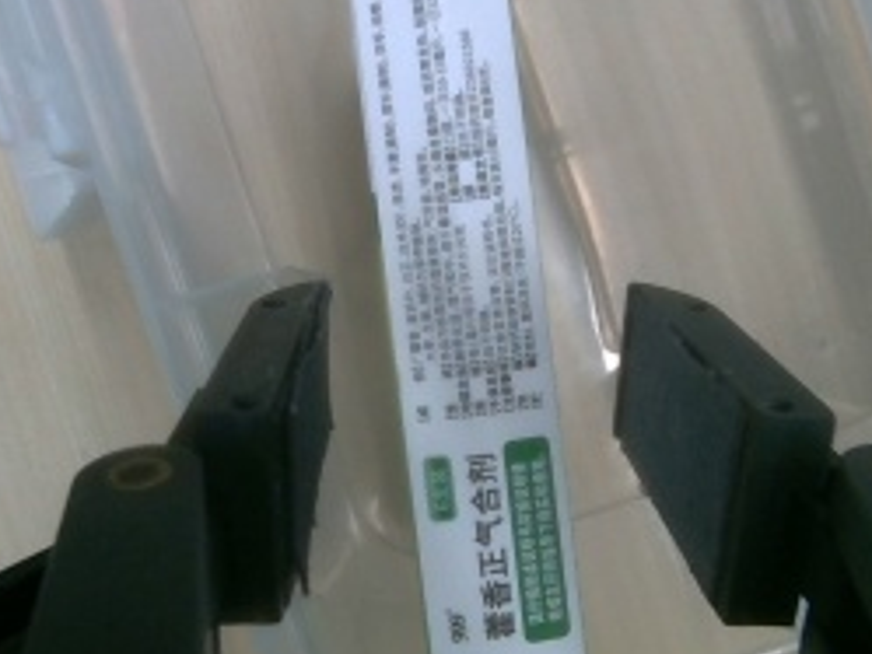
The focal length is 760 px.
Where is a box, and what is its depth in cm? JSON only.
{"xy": [471, 271], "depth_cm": 13.1}
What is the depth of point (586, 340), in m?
0.231
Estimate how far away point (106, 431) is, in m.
0.231
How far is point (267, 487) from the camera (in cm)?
7.3
